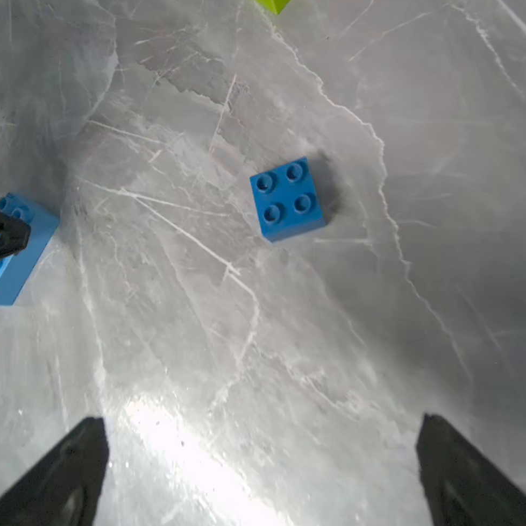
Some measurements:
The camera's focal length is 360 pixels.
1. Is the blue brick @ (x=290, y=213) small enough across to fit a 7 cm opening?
Yes.
